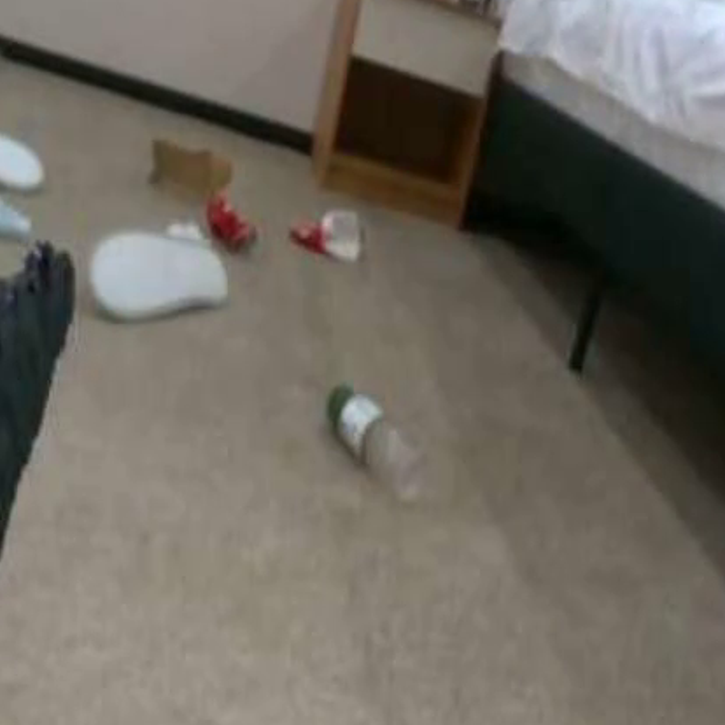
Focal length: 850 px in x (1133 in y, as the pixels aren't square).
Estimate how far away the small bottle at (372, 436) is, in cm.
110.6
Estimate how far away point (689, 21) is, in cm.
147.6
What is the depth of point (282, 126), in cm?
261.5
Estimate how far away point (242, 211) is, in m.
1.94
